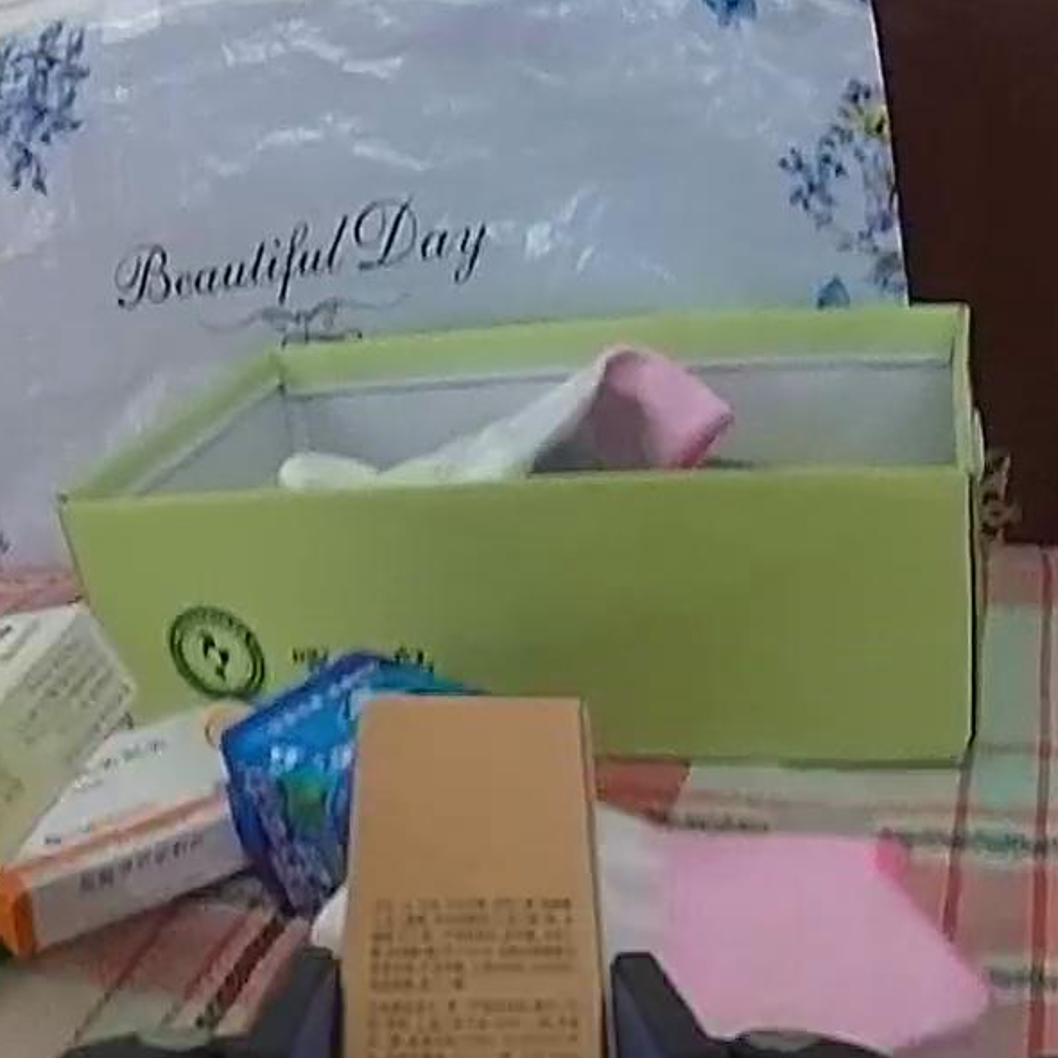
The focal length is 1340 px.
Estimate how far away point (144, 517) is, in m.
0.400
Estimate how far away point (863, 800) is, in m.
0.351
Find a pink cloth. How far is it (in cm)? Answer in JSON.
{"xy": [806, 933], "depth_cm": 24.6}
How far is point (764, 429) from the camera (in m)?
0.476
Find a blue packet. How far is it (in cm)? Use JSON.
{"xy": [312, 771], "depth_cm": 31.4}
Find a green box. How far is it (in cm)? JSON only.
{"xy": [555, 610], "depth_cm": 36.9}
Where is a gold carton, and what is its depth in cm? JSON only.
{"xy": [474, 987], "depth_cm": 13.1}
